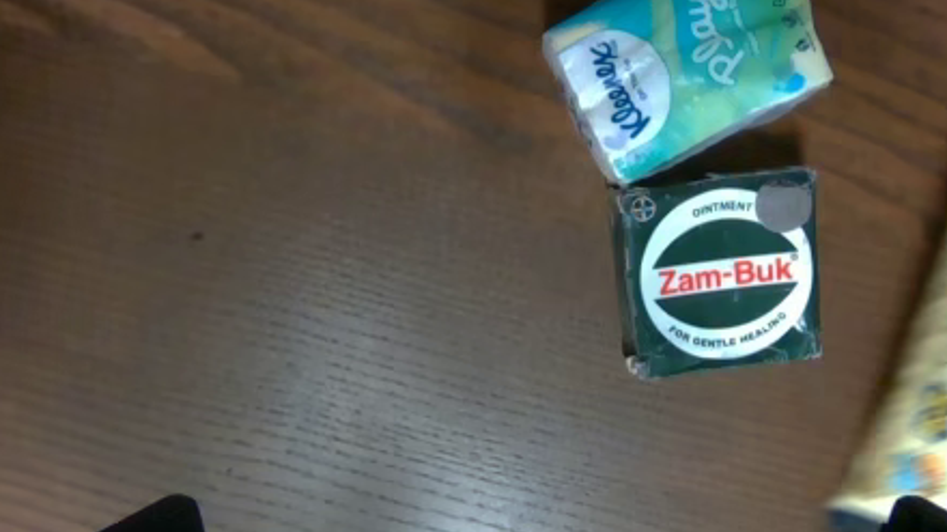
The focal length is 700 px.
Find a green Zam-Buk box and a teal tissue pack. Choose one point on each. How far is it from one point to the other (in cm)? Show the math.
Green Zam-Buk box: pixel (711, 235), depth ≈ 22.2 cm
Teal tissue pack: pixel (687, 57), depth ≈ 20.2 cm
Gap in the image plane ≈ 5.2 cm
Depth gap = 22.2 - 20.2 = 2.0 cm
Total distance = √(gap in the image plane² + depth gap²) = √(5.2² + 2.0²) = 5.6 cm
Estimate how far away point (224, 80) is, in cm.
22.9
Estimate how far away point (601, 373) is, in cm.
25.4
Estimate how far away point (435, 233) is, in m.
0.242
